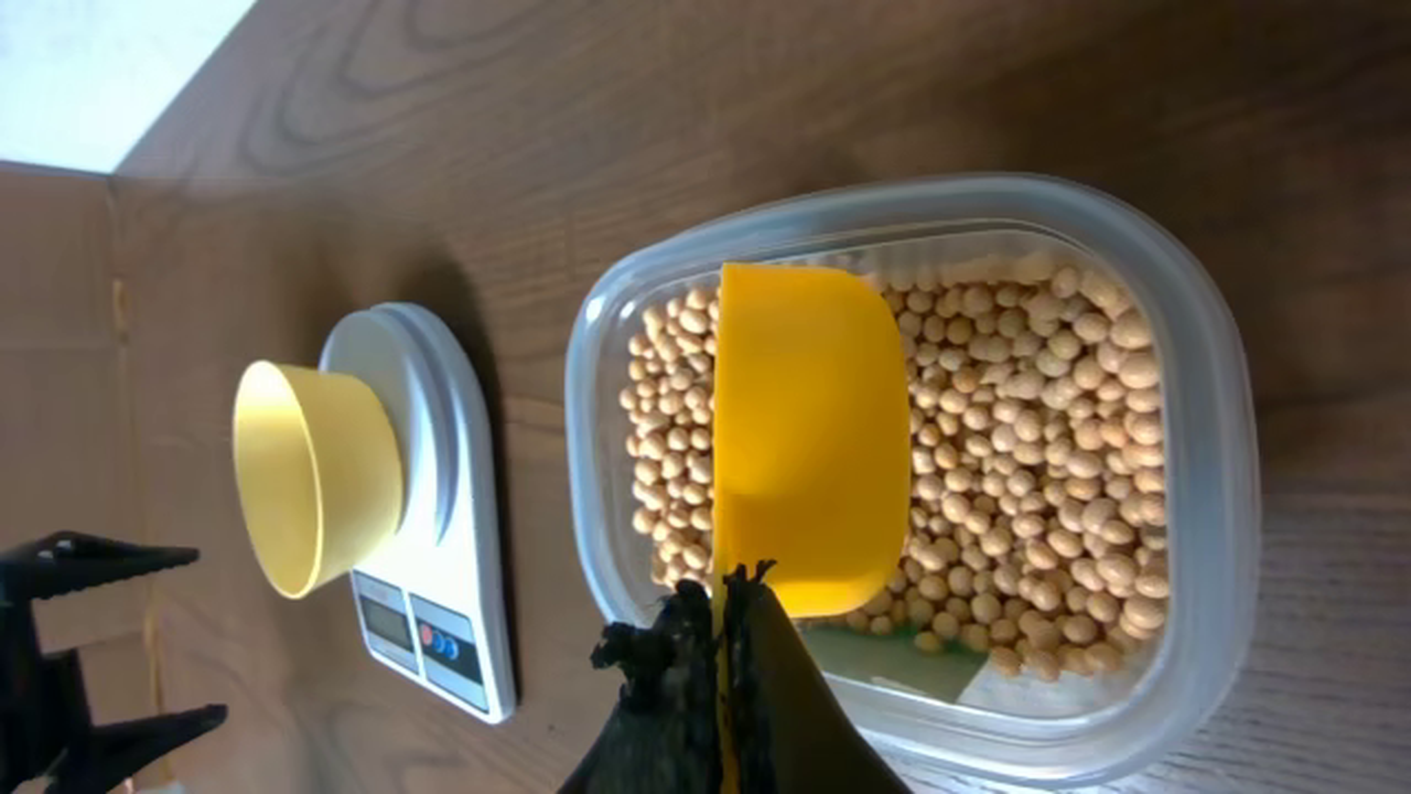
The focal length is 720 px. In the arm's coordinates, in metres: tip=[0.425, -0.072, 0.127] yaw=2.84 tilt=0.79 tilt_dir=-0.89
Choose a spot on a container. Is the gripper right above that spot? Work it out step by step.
Container: pixel (1074, 731)
Going straight down, the gripper lands at: (805, 607)
Offset right in the image: about 0.030 m
Offset up in the image: about -0.028 m
Image right, in the arm's axes = (cos(yaw), sin(yaw)) = (cos(2.84), sin(2.84)) = (-0.955, 0.297)
Image up, in the arm's axes = (-sin(yaw), cos(yaw)) = (-0.297, -0.955)
Move = offset right * image right + offset up * image up = 0.030 * (-0.955, 0.297) + (-0.028) * (-0.297, -0.955) = (-0.020, 0.036) m
Goal = tip + move = (0.425, -0.072) + (-0.020, 0.036) = (0.405, -0.036) m
Distance to move = sqrt((-0.020)^2 + 0.036^2) = 0.041 m
Lined up (within 0.02 m)? 0.041 >= 0.02, so no
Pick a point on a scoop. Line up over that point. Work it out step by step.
Scoop: pixel (810, 373)
Going straight down, the gripper lands at: (805, 607)
Offset right in the image: about -0.001 m
Offset up in the image: about 0.037 m
Image right, in the arm's axes = (cos(yaw), sin(yaw)) = (cos(2.84), sin(2.84)) = (-0.955, 0.297)
Image up, in the arm's axes = (-sin(yaw), cos(yaw)) = (-0.297, -0.955)
Move = offset right * image right + offset up * image up = -0.001 * (-0.955, 0.297) + 0.037 * (-0.297, -0.955) = (-0.010, -0.036) m
Goal = tip + move = (0.425, -0.072) + (-0.010, -0.036) = (0.415, -0.108) m
Distance to move = sqrt((-0.010)^2 + (-0.036)^2) = 0.037 m
Lined up to begin with (within 0.02 m)? 0.037 >= 0.02, so no
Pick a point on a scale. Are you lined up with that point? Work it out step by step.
Scale: pixel (428, 587)
Going straight down, the gripper lands at: (805, 607)
Offset right in the image: about -0.300 m
Offset up in the image: about -0.078 m, ignoring height (the point only appears above the landing spot because of the viewpoint)
Image right, in the arm's axes = (cos(yaw), sin(yaw)) = (cos(2.84), sin(2.84)) = (-0.955, 0.297)
Image up, in the arm's axes = (-sin(yaw), cos(yaw)) = (-0.297, -0.955)
Move = offset right * image right + offset up * image up = -0.300 * (-0.955, 0.297) + (-0.078) * (-0.297, -0.955) = (0.310, -0.015) m
Goal = tip + move = (0.425, -0.072) + (0.310, -0.015) = (0.735, -0.087) m
Distance to move = sqrt(0.310^2 + (-0.015)^2) = 0.310 m
Lined up (within 0.02 m)? 0.310 >= 0.02, so no
